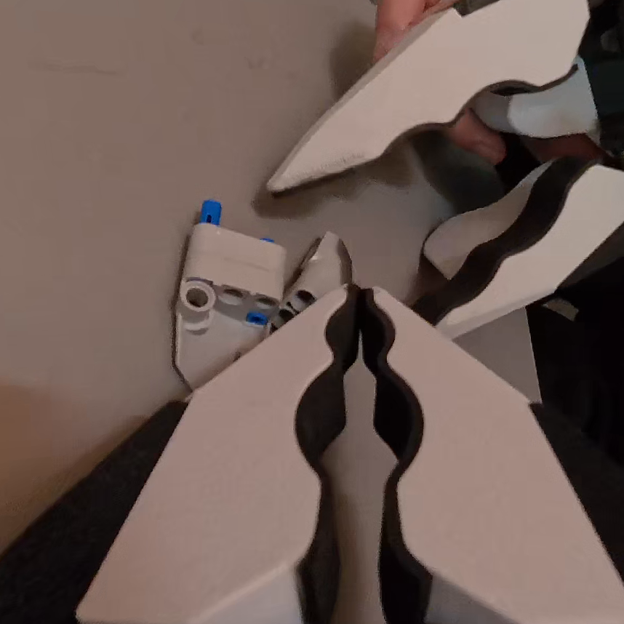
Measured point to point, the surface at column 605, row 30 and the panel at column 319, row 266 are 11 cm apart.
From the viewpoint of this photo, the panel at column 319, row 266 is 16 cm away.
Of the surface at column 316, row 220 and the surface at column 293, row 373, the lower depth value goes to the surface at column 293, row 373.
